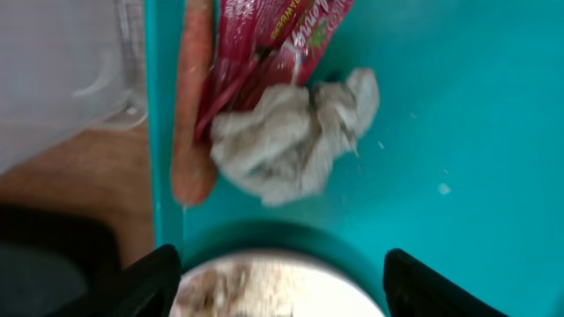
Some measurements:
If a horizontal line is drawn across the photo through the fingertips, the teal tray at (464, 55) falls above it.
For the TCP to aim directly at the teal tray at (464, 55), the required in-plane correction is 4 in to the right and 2 in up.
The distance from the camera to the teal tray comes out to 6 in.
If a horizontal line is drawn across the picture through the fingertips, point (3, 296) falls below it.
